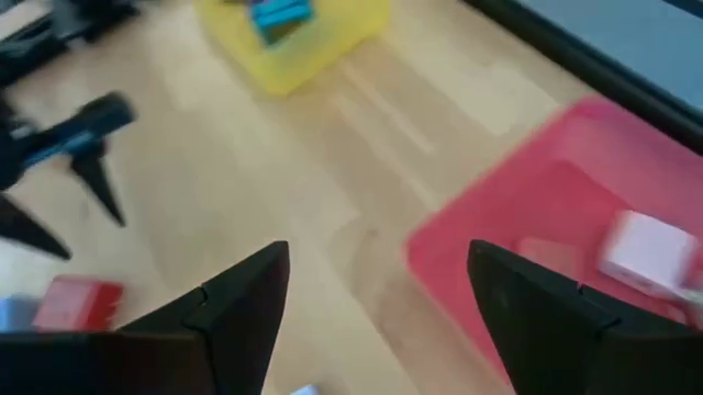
Determine how far the end effector tips are from the white plug block at [650, 248]. Answer: 23.5 cm
How much higher or lower than the tool line is the red block at [81, 297], as seen by the wrist camera? Answer: down 13.8 cm
What is the depth value of the red block at [81, 297]? Answer: 31.4 cm
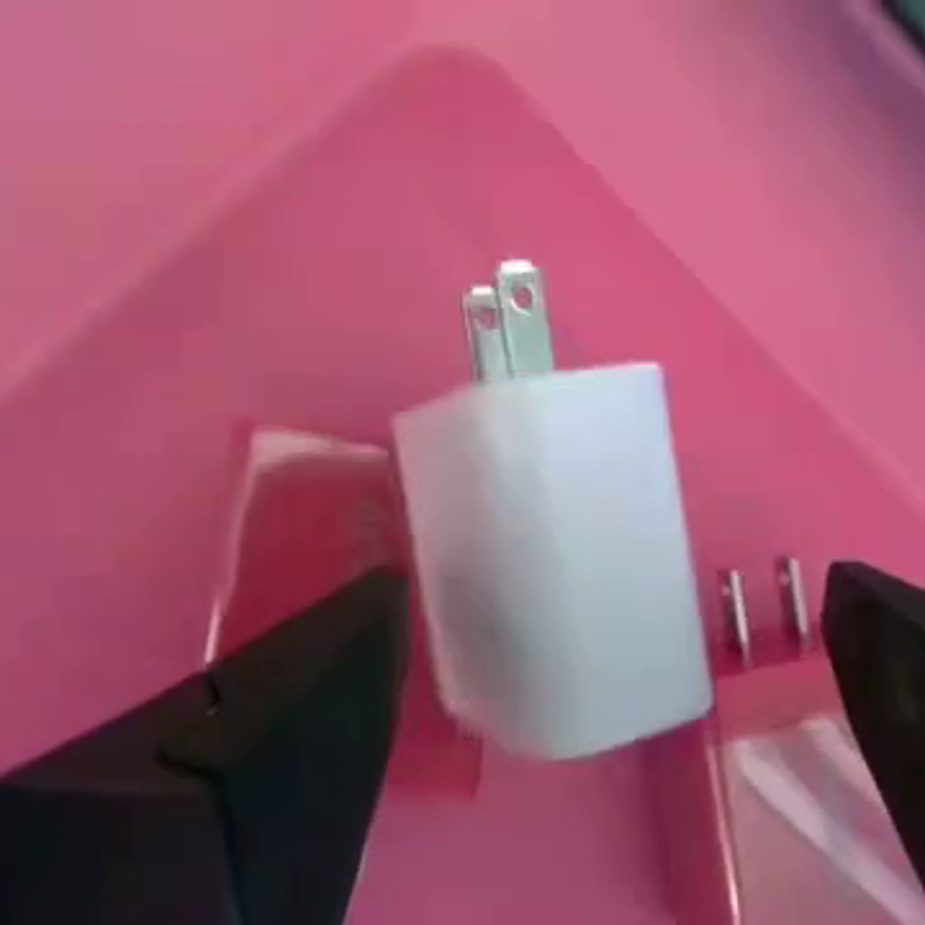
Determine how far the end effector tips are from the metal prong at [733, 587]. Answer: 7.2 cm
How much higher or lower than the tool line is the white plug block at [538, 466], as seen by the wrist camera? Answer: up 2.0 cm
What is the depth value of the white plug block? Answer: 10.0 cm
